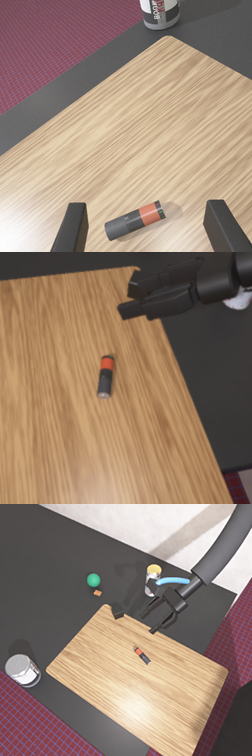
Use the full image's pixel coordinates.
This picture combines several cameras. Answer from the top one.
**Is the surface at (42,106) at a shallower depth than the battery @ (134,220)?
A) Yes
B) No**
B) No

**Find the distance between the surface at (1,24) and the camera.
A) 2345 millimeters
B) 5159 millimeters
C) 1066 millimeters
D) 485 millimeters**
A) 2345 millimeters

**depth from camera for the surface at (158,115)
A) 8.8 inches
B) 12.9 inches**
B) 12.9 inches

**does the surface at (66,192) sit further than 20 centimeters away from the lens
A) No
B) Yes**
B) Yes

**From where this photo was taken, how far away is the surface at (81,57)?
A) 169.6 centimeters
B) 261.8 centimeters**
A) 169.6 centimeters

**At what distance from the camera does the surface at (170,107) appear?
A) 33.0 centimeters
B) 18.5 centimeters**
A) 33.0 centimeters

